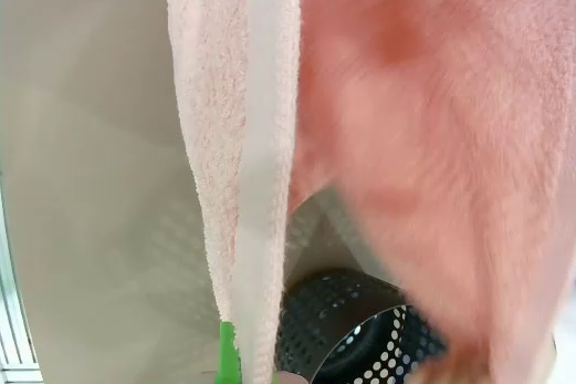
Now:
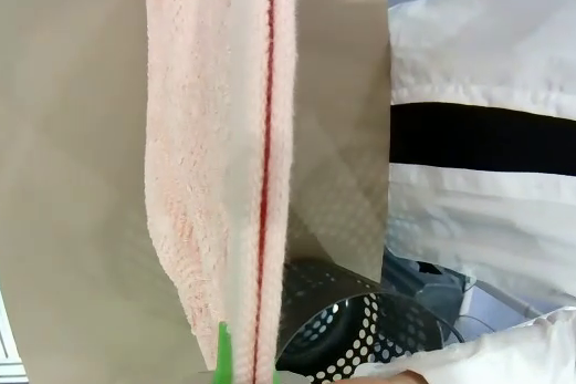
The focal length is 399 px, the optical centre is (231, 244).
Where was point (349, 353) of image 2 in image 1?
[377, 365]
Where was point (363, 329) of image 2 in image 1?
[391, 341]
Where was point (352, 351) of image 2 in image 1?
[379, 363]
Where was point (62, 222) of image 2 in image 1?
[88, 225]
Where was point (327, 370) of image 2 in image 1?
[354, 382]
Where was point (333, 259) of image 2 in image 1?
[363, 269]
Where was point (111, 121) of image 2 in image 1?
[143, 120]
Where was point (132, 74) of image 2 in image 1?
[167, 73]
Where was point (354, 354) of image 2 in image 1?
[381, 366]
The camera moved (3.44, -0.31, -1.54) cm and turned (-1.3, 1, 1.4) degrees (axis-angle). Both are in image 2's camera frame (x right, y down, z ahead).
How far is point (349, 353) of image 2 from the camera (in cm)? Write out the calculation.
In image 1: (377, 365)
Lens distortion: too large to triangulate
Depth by eye ≈ 61.8 cm
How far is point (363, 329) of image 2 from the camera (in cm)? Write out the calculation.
In image 1: (391, 341)
Lens distortion: too large to triangulate
Depth by eye ≈ 61.6 cm
